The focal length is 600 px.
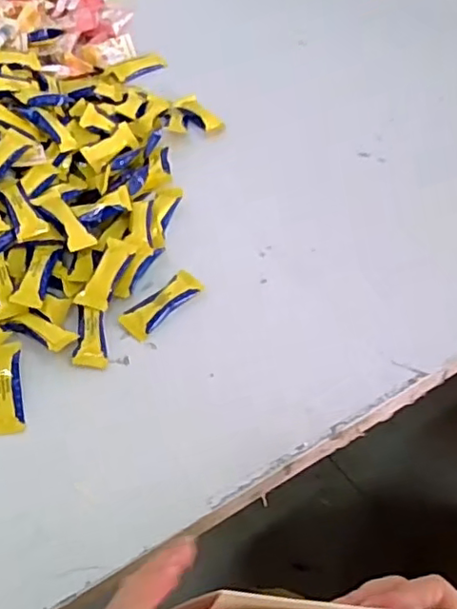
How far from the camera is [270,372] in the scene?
42.3 centimetres

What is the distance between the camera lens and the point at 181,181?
0.557m

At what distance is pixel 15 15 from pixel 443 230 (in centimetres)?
49.3

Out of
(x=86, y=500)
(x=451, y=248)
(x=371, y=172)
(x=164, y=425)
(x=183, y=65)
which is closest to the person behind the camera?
(x=86, y=500)

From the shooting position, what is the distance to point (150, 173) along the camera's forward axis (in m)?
0.553

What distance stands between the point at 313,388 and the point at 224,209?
19.6 centimetres

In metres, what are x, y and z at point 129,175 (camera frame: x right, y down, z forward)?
(-0.090, -0.115, 0.538)

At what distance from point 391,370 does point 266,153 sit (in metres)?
0.262

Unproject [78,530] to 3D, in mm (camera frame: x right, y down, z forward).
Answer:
(-88, 133, 341)

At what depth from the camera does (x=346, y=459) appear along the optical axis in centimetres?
115.7

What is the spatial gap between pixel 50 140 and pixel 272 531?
853 mm

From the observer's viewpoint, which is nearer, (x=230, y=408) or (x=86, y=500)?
(x=86, y=500)

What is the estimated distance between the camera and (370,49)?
748mm

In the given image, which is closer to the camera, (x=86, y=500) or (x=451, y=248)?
(x=86, y=500)

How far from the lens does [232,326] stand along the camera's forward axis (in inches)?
17.60

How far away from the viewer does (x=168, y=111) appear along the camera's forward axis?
0.628 meters

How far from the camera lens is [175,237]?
0.509 m

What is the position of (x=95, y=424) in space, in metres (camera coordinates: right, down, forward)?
(-0.088, 0.080, 0.387)

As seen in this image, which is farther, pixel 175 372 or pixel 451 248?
pixel 451 248

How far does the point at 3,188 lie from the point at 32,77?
6.60 inches

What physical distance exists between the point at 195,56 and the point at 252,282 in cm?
40.0

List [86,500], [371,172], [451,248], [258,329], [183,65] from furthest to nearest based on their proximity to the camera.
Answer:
[183,65]
[371,172]
[451,248]
[258,329]
[86,500]

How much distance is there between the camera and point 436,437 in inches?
44.47
